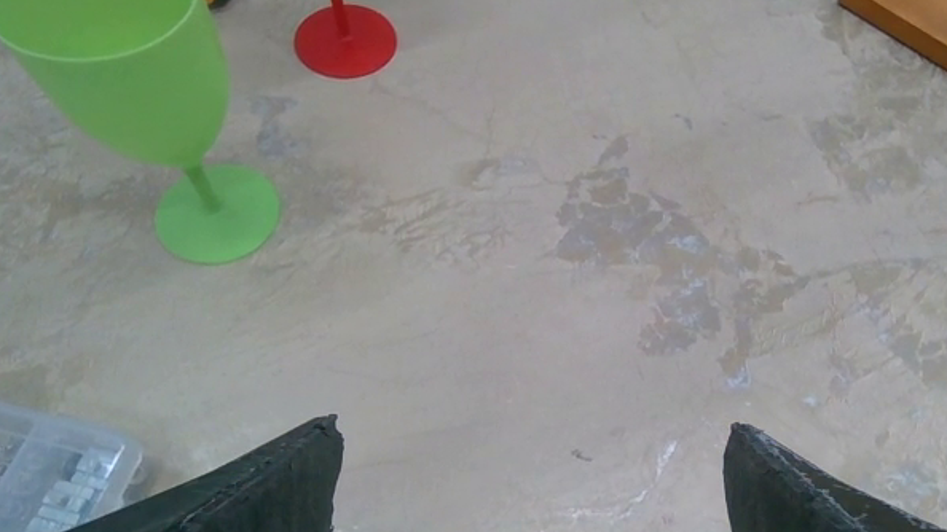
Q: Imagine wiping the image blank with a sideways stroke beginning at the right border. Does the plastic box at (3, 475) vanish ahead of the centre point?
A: no
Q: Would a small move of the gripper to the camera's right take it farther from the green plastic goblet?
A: yes
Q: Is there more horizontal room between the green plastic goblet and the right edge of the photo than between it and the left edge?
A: yes
